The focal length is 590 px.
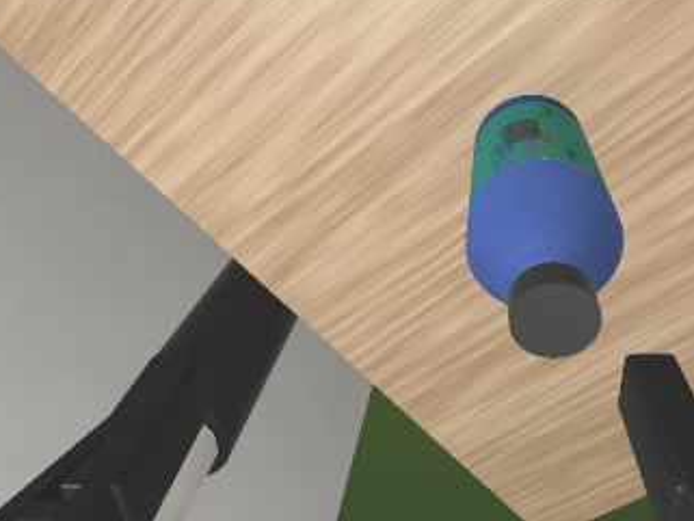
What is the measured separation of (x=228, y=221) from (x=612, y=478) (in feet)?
1.124

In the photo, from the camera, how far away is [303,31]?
318mm

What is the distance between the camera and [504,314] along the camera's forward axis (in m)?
0.380

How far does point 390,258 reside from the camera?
37.7 centimetres

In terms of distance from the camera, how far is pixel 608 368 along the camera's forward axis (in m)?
0.384

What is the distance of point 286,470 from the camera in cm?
76.7

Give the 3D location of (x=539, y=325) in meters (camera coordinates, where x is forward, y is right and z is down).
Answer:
(0.184, 0.063, 0.021)

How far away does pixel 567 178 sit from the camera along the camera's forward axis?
0.680ft

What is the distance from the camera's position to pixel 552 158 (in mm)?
222

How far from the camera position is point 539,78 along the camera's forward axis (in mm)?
300

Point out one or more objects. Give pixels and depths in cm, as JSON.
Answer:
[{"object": "bottle", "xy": [541, 225], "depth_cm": 19.9}]

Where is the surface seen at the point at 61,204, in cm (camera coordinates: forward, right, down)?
(75.9, -32.2, -6.7)
